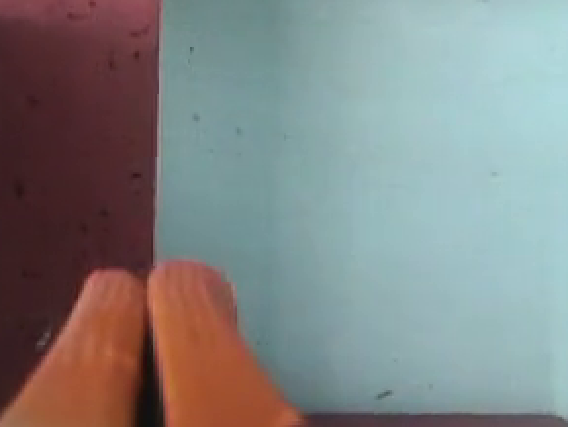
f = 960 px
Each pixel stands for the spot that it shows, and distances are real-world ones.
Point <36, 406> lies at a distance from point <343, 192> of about 183 millimeters.
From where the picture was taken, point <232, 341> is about 100 millimeters away.
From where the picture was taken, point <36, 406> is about 85 millimeters away.
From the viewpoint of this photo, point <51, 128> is 196 millimeters away.
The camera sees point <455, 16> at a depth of 266 millimeters.
